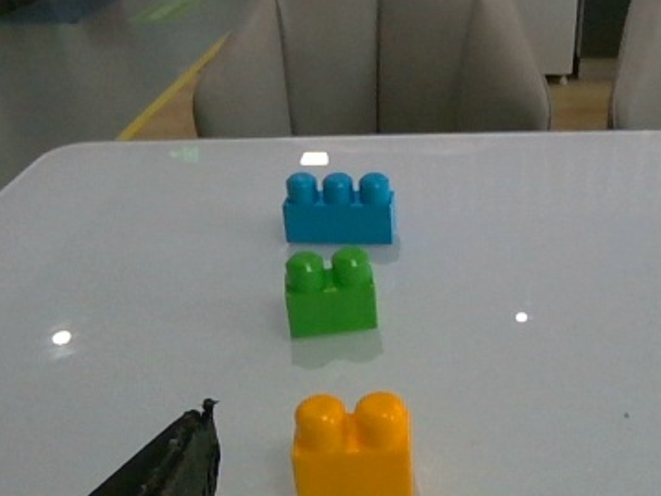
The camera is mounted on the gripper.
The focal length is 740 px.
[request] Which one is closer to the lens, the yellow block at (353,450) or point (559,267), in this image?
1. the yellow block at (353,450) 2. point (559,267)
[reply] 1
[request] what is distance of point (280,305) to the camera
1. 37.6 centimetres 2. 24.1 centimetres 3. 15.5 centimetres 4. 58.4 centimetres
[reply] 4
[request] Say which is nearer to the lens: point (581,252) or point (518,32).
1. point (518,32) 2. point (581,252)
[reply] 2
[request] How far back from the lens is point (184,445)?
1. 6.4 centimetres 2. 9.3 centimetres 3. 13.5 centimetres 4. 4.4 centimetres
[reply] 2
[request] Can you tell me whether point (548,193) or point (491,315) is closer to the camera?
1. point (491,315) 2. point (548,193)
[reply] 1
[request] From point (548,193), how far is the yellow block at (353,450)?
1. 9.3 centimetres 2. 4.3 centimetres 3. 19.9 centimetres 4. 42.9 centimetres
[reply] 4
[request] Distance, point (280,305) to point (184,445)?
1. 49.2 centimetres 2. 16.0 centimetres 3. 9.1 centimetres 4. 28.1 centimetres
[reply] 1
